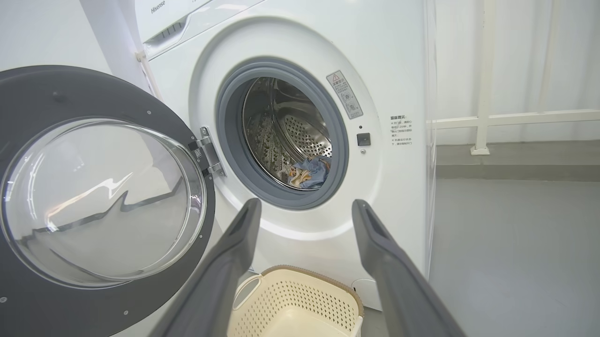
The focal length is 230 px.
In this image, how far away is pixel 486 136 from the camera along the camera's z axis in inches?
41.51

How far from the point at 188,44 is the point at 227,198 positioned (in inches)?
14.98

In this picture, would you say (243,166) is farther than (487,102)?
No

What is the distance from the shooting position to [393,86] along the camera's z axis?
325 millimetres

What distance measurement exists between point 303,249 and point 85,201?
18.92 inches

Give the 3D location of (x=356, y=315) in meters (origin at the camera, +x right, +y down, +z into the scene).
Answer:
(0.126, 0.285, 0.504)

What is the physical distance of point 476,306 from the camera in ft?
1.820

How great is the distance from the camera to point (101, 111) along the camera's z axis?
0.447 metres

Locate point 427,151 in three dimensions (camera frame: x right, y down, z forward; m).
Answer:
(0.202, -0.056, 0.360)

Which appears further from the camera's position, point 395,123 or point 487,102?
point 487,102

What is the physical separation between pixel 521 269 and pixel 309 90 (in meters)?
0.748

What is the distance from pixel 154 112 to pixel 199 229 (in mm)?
302

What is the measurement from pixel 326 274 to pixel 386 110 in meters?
0.435

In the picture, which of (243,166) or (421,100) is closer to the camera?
(421,100)

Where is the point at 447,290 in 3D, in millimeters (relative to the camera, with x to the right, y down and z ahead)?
(403, 281, 612)

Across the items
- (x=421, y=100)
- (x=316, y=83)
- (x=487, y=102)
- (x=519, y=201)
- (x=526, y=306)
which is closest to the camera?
(x=421, y=100)

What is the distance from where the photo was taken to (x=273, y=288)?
0.641 metres

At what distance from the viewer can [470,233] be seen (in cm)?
77.0

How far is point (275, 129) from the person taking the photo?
35.57 inches

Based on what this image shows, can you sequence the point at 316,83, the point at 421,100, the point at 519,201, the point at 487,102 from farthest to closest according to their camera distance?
the point at 487,102 → the point at 519,201 → the point at 316,83 → the point at 421,100

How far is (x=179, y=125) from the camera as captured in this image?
1.783 ft

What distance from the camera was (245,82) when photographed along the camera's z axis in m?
0.480

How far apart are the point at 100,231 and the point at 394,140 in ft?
1.963
